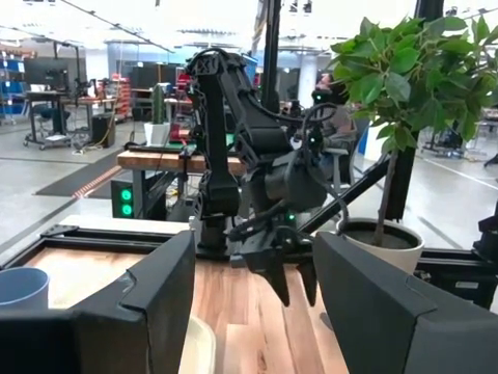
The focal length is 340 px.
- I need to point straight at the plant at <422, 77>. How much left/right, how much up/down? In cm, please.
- Right 23.0 cm, up 4.5 cm.
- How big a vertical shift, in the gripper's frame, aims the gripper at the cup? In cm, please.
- Down 21.1 cm.
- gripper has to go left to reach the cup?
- Yes.
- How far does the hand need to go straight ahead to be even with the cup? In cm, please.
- 25.8 cm.
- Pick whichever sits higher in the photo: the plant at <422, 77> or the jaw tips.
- The plant at <422, 77>.
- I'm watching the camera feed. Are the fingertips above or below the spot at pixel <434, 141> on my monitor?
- Below.
